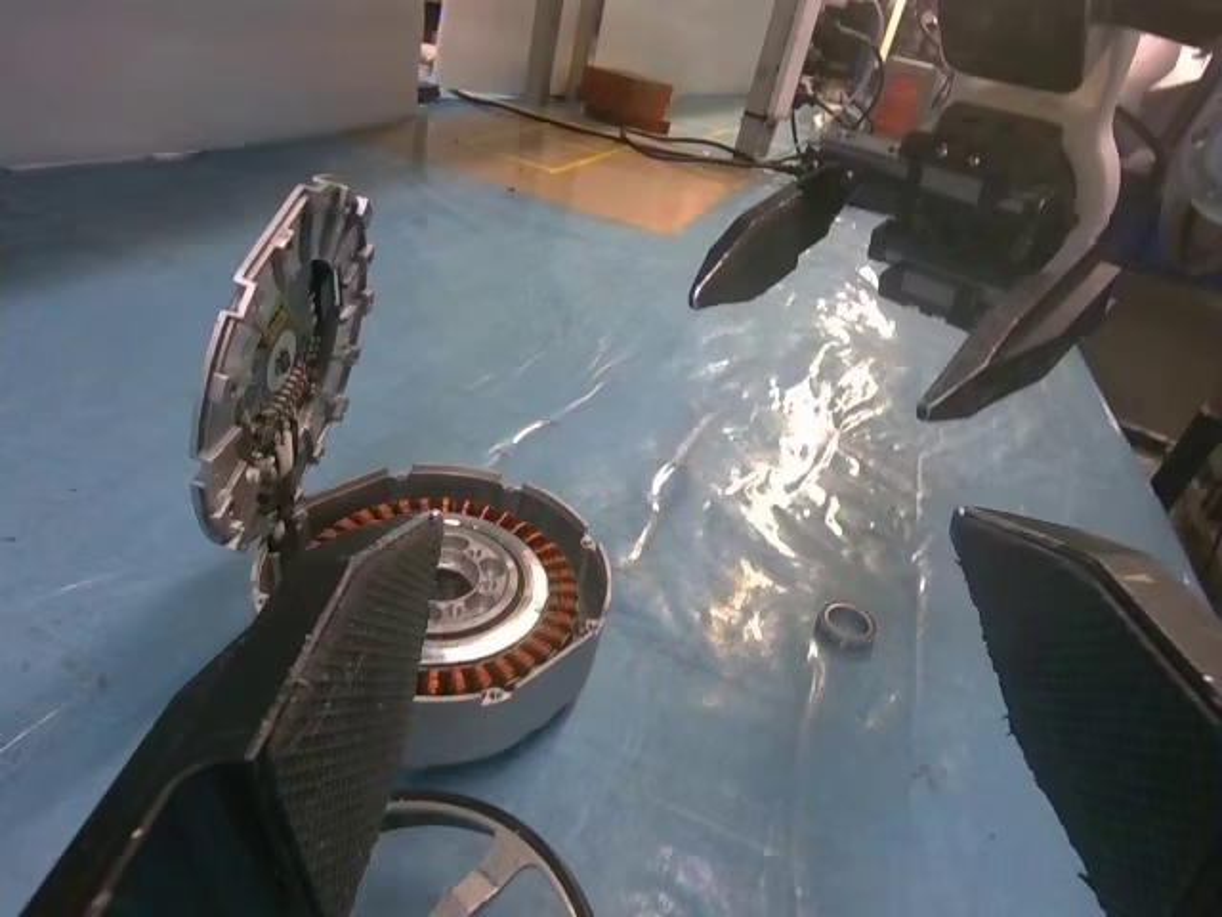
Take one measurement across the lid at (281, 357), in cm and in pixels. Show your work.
True size ≈ 8.4 cm
Edges: (235, 548), (325, 180)
Size in the image = √((325 − 235)² + (548 − 180)²) = 379 px
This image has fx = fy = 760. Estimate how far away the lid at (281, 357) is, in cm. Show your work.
Distance = focal length × true size / size in the image = 760 × 8.4 / 379 = 16.8 cm
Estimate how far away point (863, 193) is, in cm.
24.2
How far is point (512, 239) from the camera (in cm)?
55.3
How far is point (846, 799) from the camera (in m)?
0.204
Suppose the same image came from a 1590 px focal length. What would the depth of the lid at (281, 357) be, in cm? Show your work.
Distance = focal length × true size / size in the image = 1590 × 8.4 / 379 = 35.2 cm
